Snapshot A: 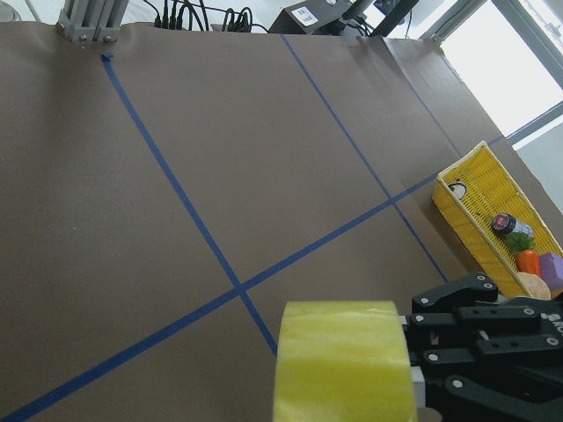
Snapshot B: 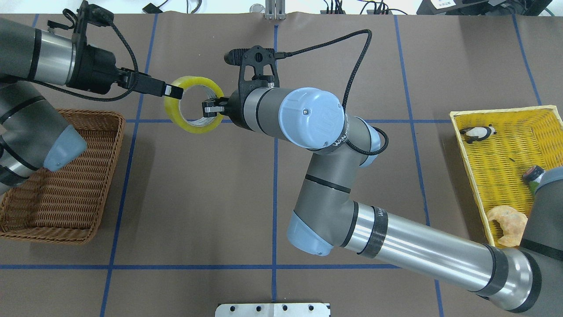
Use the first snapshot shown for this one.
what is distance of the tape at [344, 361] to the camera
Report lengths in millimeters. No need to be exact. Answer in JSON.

{"value_mm": 154}

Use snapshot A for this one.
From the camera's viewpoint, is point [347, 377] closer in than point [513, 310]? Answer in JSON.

{"value": true}

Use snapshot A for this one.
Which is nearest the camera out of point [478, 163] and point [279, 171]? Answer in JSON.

{"value": "point [279, 171]"}

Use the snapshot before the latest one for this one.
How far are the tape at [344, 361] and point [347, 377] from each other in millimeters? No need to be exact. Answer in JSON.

{"value_mm": 6}

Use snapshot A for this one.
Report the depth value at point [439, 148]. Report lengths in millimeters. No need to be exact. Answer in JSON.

{"value_mm": 995}

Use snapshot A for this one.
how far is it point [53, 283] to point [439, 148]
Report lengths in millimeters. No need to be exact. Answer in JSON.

{"value_mm": 887}

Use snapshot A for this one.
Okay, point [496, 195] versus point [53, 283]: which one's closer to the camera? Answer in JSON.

{"value": "point [53, 283]"}

